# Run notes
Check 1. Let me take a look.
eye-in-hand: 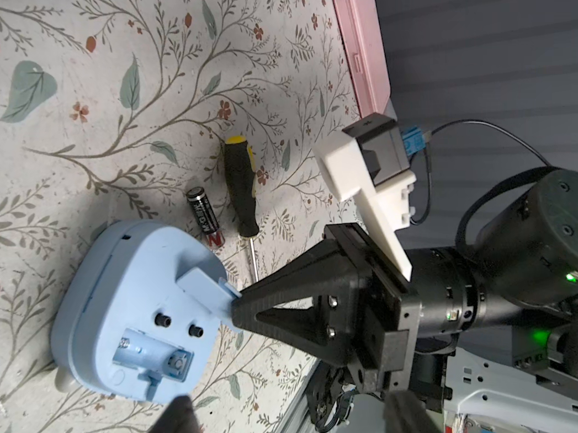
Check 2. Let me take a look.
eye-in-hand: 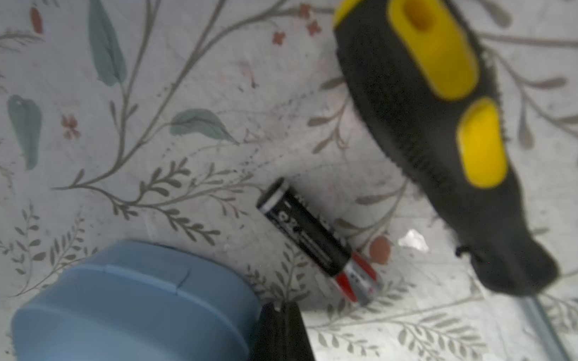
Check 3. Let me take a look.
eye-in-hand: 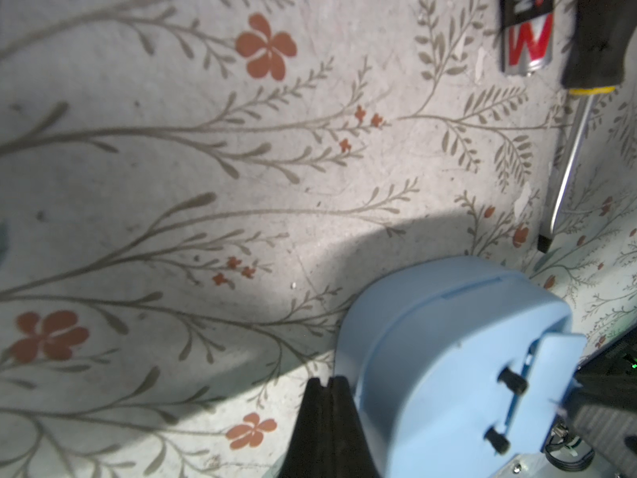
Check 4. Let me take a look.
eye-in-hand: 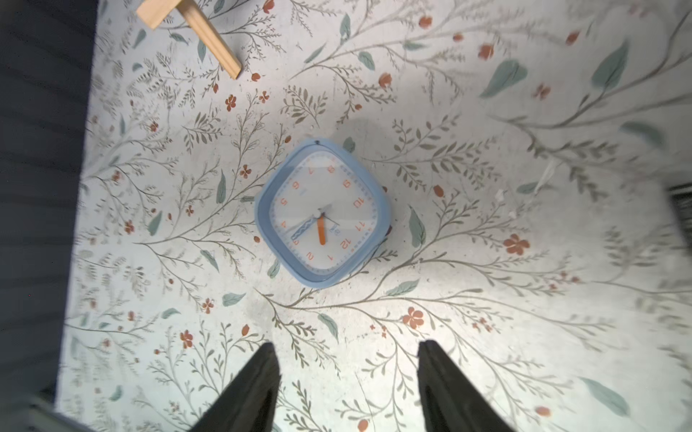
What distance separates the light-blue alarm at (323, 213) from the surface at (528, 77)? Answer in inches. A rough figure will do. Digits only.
7

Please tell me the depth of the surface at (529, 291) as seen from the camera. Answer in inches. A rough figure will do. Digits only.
6

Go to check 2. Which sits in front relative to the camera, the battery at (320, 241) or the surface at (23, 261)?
battery at (320, 241)

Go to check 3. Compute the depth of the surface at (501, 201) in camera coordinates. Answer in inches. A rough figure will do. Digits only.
5

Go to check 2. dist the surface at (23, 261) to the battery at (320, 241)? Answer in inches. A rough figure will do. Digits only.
7

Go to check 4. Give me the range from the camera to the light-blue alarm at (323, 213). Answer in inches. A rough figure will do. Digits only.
8

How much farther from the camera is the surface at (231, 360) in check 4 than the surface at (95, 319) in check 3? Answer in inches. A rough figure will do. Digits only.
7

